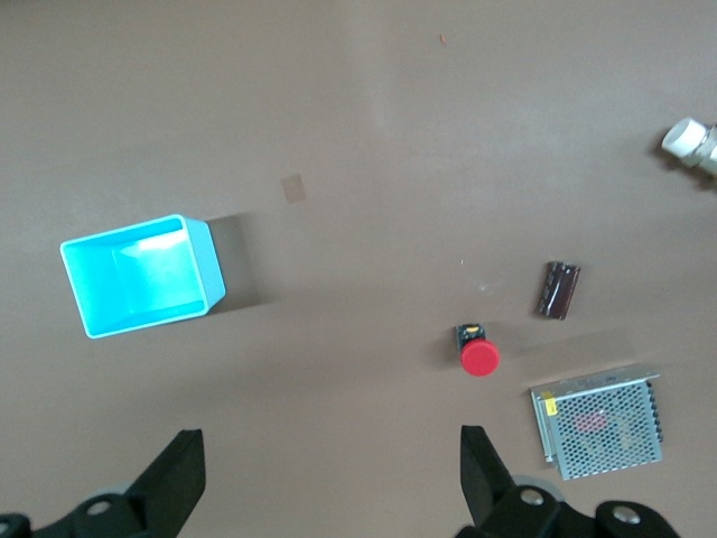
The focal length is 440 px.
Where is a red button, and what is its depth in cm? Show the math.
Location: (478, 353)
Edges: (461, 357), (499, 357)
Apparent span = 499 - 461 = 38 px
True span: about 3.8 cm
Distance from the camera = focal length * true span / apparent span = 440 * 3.8 / 38 = 44.0 cm
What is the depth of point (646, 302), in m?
0.49
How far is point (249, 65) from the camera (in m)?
0.49
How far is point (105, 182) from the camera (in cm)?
51.8
